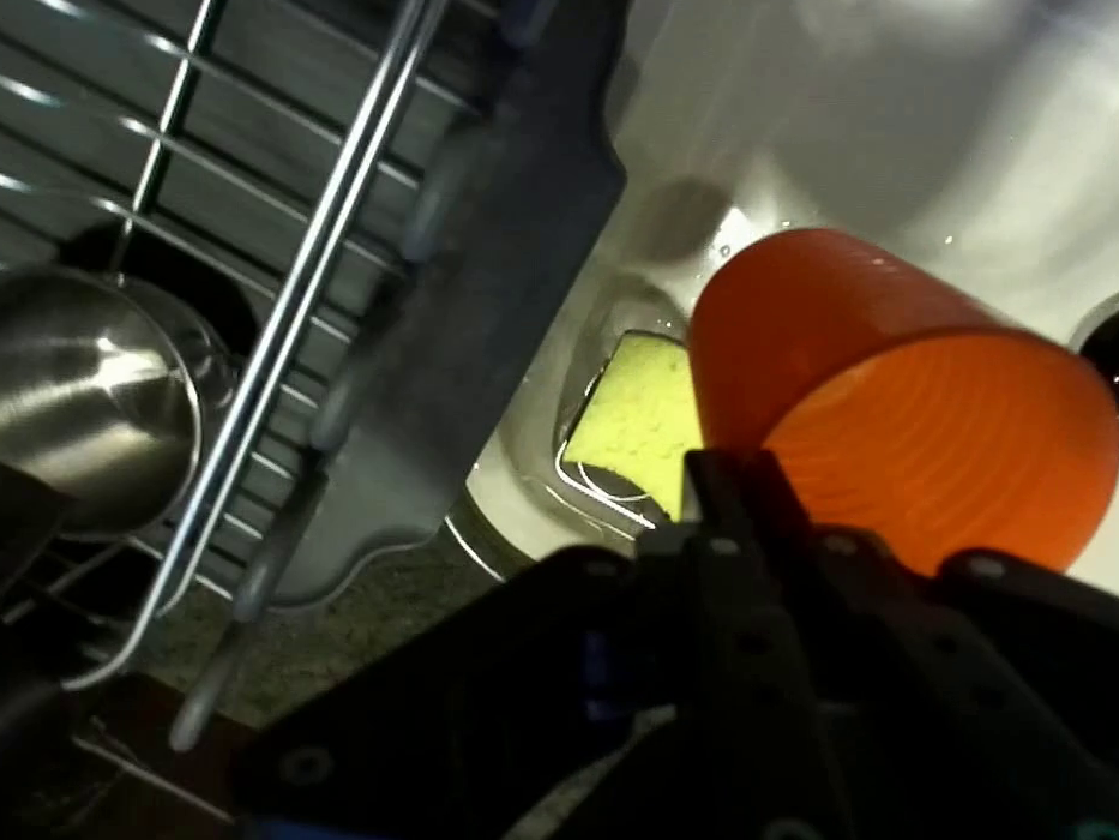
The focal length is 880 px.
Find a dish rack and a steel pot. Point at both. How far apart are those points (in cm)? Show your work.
Dish rack: at (308, 257), depth: about 24.0 cm
Steel pot: at (74, 400), depth: about 29.1 cm
Offset across the image: about 10.0 cm
Depth offset = 29.1 - 24.0 = 5.1 cm
Straight-line distance = sqrt(offset across the image^2 + depth offset^2) = sqrt(10.0^2 + 5.1^2) = 11.2 cm
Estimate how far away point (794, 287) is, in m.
0.175
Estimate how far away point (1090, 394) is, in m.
0.164
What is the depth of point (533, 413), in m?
0.443
